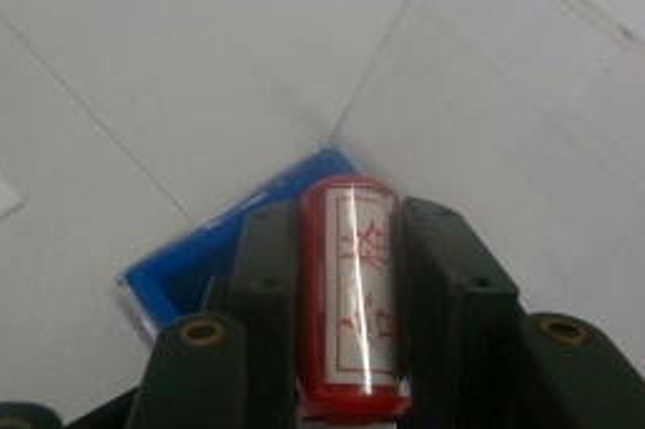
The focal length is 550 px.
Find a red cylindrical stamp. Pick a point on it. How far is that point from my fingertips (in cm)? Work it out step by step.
Where the fingertips would meet: at (343, 246), depth ~ 11.2 cm
Red cylindrical stamp: at (355, 395), depth ~ 8.2 cm
Forward = object depth - fingertip depth = 8.2 - 11.2 = -3.0 cm
Right of the fingertips ~ -0.1 cm
Down from the fingertips ~ 2.1 cm
Distance = sqrt(forward**2 + right**2 + down**2) = sqrt((-3.0)**2 + (-0.1)**2 + 2.1**2) = 3.7 cm
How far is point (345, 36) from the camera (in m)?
0.238
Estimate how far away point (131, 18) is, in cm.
23.7
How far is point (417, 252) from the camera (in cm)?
8.8
